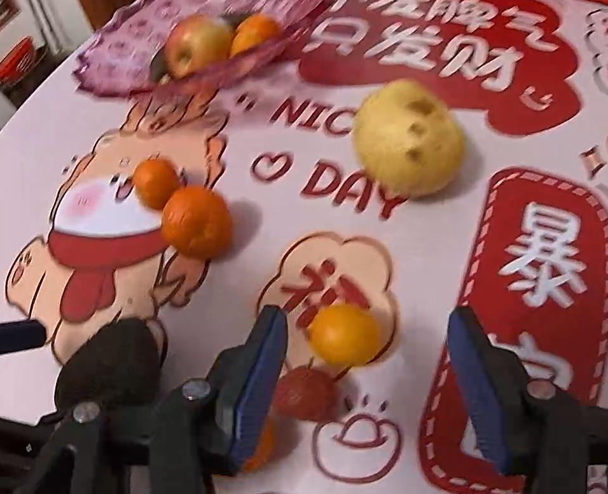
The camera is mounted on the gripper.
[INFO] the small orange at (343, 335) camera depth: 18.1cm
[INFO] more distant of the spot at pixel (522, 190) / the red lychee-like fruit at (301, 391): The spot at pixel (522, 190)
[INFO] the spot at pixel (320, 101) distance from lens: 30.2cm
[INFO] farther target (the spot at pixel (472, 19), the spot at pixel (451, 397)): The spot at pixel (472, 19)
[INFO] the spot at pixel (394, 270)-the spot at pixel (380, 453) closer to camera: The spot at pixel (380, 453)
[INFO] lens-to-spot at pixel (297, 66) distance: 33.5cm
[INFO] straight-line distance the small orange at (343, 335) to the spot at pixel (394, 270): 5.8cm
